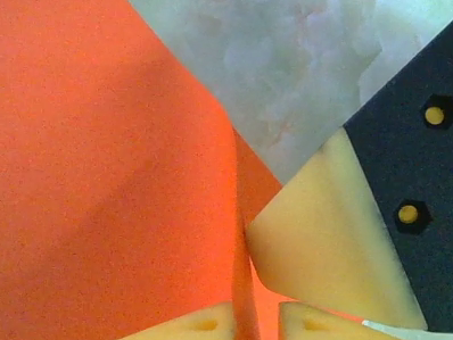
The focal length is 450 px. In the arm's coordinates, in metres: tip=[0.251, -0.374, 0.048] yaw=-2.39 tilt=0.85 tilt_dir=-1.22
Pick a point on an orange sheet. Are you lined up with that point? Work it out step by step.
Orange sheet: pixel (66, 218)
Going straight down, the gripper lands at: (211, 290)
Gap right in the image: about -0.040 m
Gap up in the image: about 0.018 m
Image right, in the arm's axes = (cos(yaw), sin(yaw)) = (cos(-2.39), sin(-2.39)) = (-0.731, -0.683)
Image up, in the arm's axes = (-sin(yaw), cos(yaw)) = (0.683, -0.731)
Move = gap right * image right + gap up * image up = -0.040 * (-0.731, -0.683) + 0.018 * (0.683, -0.731) = (0.042, 0.014) m
Goal = tip + move = (0.251, -0.374) + (0.042, 0.014) = (0.293, -0.360) m
Length of the move = sqrt(0.042^2 + 0.014^2) = 0.044 m
Lined up (within 0.02 m)? 0.044 >= 0.02, so no
